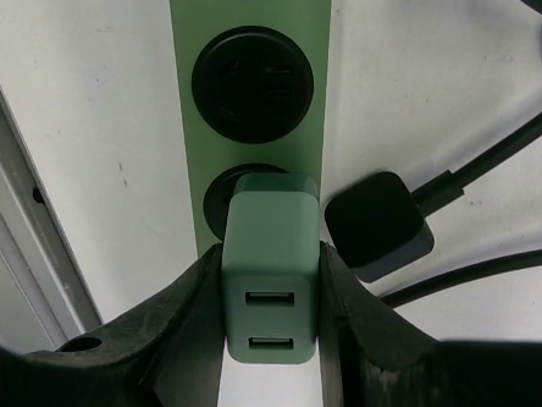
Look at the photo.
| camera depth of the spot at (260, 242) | 12.6 cm |
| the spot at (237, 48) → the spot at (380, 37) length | 5.8 cm |
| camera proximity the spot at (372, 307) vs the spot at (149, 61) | the spot at (372, 307) |
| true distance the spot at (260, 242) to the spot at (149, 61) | 8.5 cm |
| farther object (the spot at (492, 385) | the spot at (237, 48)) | the spot at (237, 48) |
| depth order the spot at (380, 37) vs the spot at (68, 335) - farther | the spot at (68, 335) |
